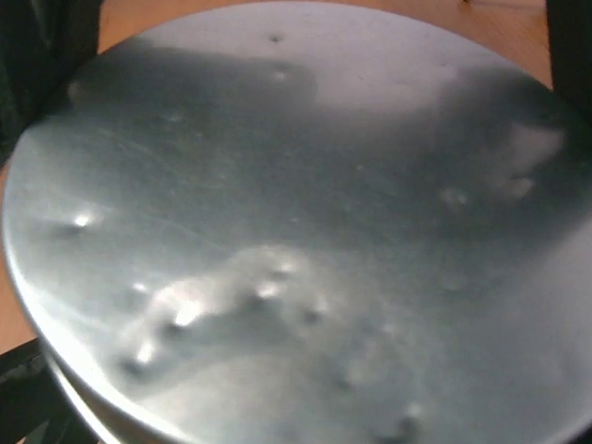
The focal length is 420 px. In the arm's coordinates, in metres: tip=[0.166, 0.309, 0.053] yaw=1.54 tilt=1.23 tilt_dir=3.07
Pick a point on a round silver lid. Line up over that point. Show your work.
Round silver lid: at (305, 226)
Spot straight below the gripper: (320, 345)
Offset right in the picture ≈ -0.009 m
Offset up in the picture ≈ -0.009 m, after correcting for the viewing angle (in raw pixels, the point is above the landing spot)
Picture right, in the arm's axes = (cos(yaw), sin(yaw)) = (cos(1.54), sin(1.54)) = (0.031, 1.000)
Picture up, in the arm's axes = (-sin(yaw), cos(yaw)) = (-1.000, 0.031)
Move = offset right × picture right + offset up × picture up = -0.009 × (0.031, 1.000) + (-0.009) × (-1.000, 0.031) = (0.009, -0.009) m
New position = tip + move = (0.166, 0.309) + (0.009, -0.009) = (0.175, 0.300) m
Length of the move = √(0.009² + (-0.009)²) = 0.013 m
Lined up before the move (within 0.02 m)? 0.013 < 0.02, so yes
